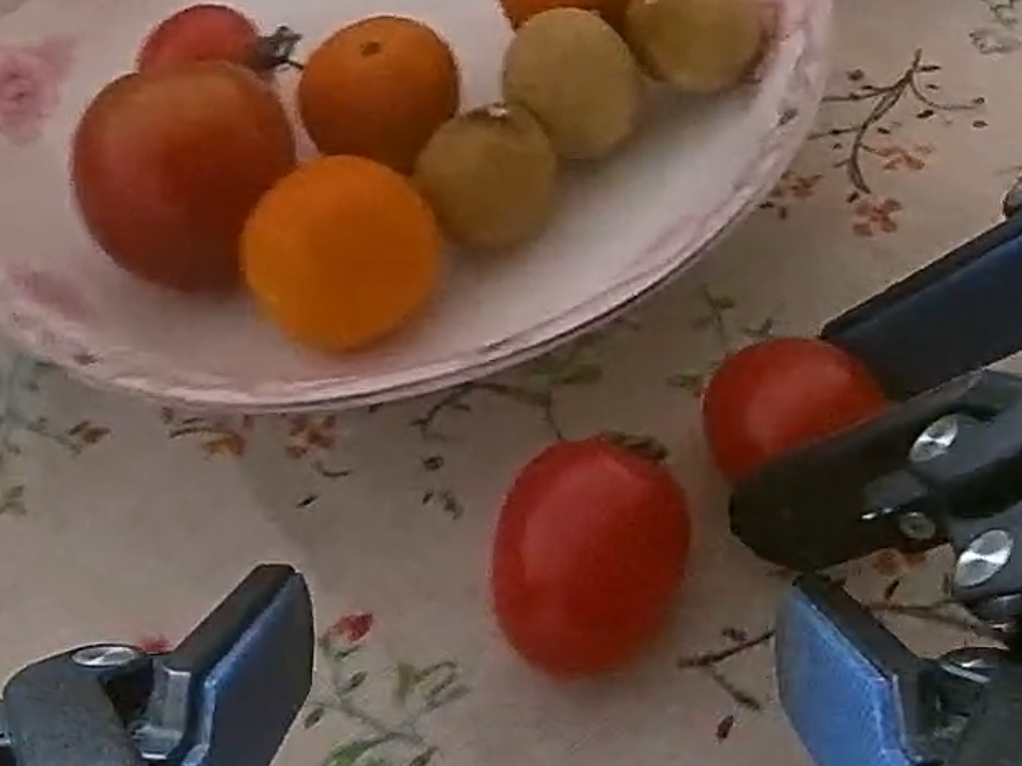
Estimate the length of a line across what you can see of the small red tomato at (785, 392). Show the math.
Physical size: about 2.6 cm
Edges: (705, 431), (855, 359)
Apparent size = sqrt((855 - 705)^2 + (431 - 359)^2) = 166 px
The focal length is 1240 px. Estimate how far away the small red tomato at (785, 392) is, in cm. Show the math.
Depth = focal length * physical size / apparent size = 1240 * 2.6 / 166 = 19.4 cm
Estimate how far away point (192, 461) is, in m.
0.21
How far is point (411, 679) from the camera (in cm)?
18.6
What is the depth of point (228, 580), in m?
0.20
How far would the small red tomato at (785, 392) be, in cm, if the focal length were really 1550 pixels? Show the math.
Depth = focal length * physical size / apparent size = 1550 * 2.6 / 166 = 24.3 cm
